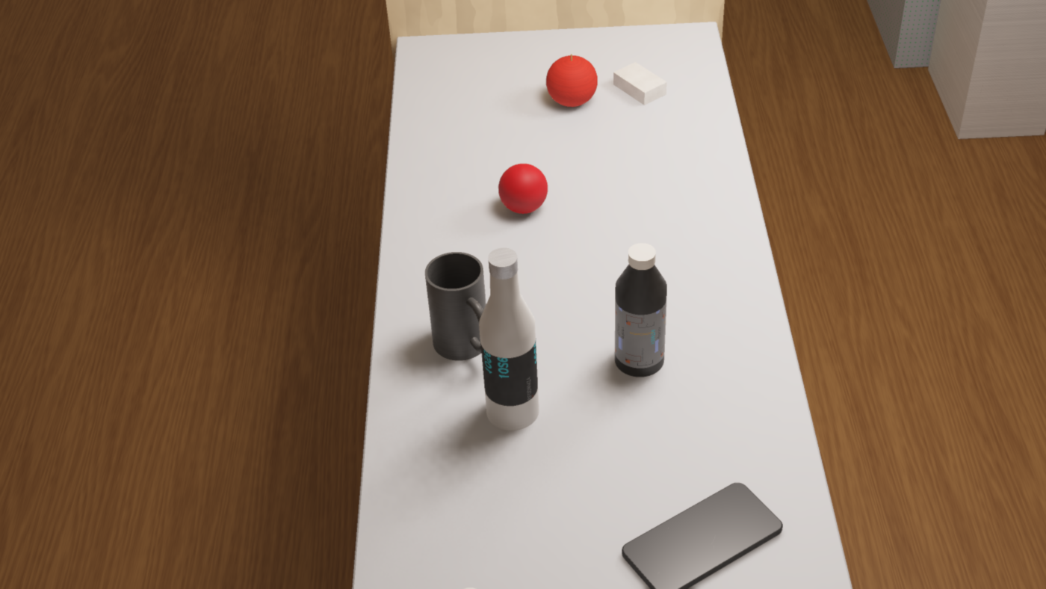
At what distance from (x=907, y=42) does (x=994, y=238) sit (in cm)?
64.6

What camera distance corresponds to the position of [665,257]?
1.753 meters

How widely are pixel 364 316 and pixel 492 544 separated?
1.399 meters

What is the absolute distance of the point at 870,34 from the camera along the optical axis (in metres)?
3.474

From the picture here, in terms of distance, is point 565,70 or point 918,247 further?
point 918,247

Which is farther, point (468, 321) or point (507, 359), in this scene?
point (468, 321)

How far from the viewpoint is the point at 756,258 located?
1744 mm

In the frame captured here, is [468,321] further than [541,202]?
No

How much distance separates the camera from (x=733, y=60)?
3.414 meters

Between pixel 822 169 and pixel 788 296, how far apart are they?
434mm

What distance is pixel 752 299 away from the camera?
5.543 ft

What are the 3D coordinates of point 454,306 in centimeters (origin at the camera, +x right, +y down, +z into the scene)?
(-7.8, 1.4, 157.3)

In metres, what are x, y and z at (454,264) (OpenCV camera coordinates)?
(-0.080, -0.035, 1.616)

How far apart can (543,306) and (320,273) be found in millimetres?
1272

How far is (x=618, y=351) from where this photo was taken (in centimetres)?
159.3

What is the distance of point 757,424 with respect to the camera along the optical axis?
5.047 feet

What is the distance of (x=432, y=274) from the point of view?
1.606m

